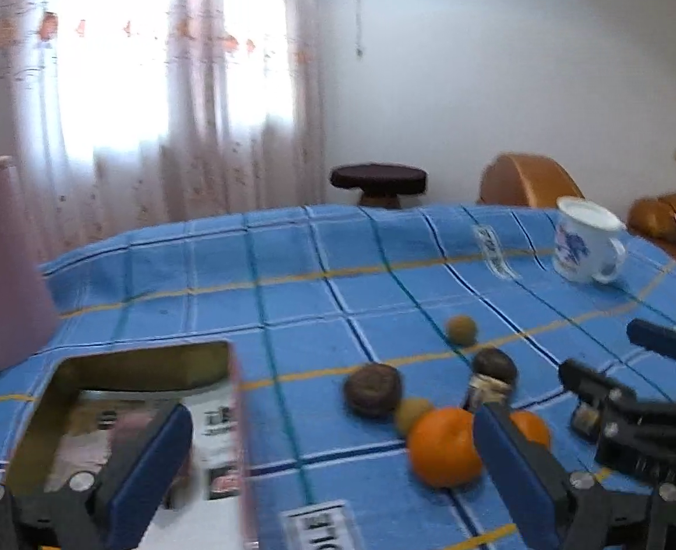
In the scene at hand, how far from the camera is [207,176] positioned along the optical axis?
1.393m

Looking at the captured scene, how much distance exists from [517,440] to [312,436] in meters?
0.157

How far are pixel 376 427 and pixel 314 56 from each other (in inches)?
98.86

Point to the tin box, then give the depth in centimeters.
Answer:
[210, 529], 14.4 centimeters

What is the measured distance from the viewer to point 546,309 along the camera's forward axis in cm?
34.6

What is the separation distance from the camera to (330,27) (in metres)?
2.148

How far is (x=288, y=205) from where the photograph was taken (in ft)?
7.170

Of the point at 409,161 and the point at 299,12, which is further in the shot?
the point at 409,161

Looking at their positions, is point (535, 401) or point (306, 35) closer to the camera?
point (535, 401)

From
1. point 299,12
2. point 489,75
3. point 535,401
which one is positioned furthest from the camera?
point 489,75

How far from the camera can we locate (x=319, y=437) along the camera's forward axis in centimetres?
21.0

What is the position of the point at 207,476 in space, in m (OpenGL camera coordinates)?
(-0.078, -0.118, -0.175)

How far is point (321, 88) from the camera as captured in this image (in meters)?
2.291

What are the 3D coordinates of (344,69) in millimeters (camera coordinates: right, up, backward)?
(55, 1496, -2275)

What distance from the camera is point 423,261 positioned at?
433 mm

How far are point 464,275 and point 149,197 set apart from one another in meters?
1.151

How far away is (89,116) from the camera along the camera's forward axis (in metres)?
0.841

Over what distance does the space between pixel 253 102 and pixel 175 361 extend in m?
1.822
